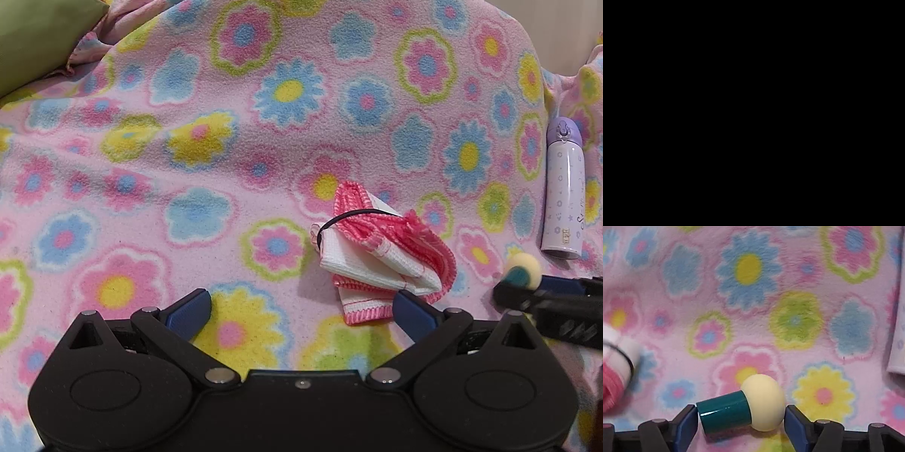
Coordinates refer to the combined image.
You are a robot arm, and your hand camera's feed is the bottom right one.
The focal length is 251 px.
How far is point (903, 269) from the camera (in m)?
0.197
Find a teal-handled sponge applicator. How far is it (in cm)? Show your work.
Location: (743, 408)
Edge pixels: (696, 405), (784, 402)
Span in pixels = √((784 - 696)² + (405 - 402)²) = 88 px
Physical span ≈ 4.8 cm
Distance = focal length · physical span / span in pixels = 251 · 4.8 / 88 = 13.7 cm
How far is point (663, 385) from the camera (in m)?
0.201
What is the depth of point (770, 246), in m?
0.218
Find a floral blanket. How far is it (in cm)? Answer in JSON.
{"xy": [746, 264], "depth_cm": 22.7}
